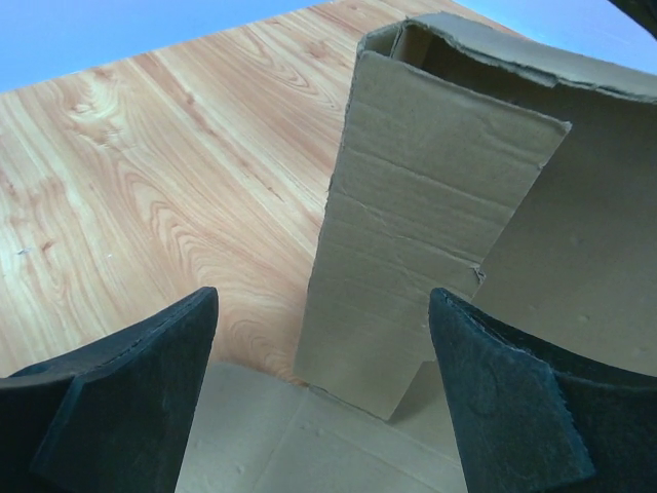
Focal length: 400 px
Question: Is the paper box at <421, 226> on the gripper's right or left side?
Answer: right

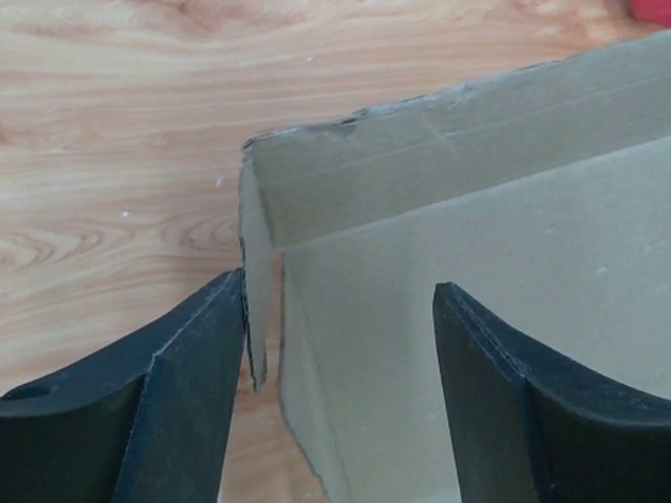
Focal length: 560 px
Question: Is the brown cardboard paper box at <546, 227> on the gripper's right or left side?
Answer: right

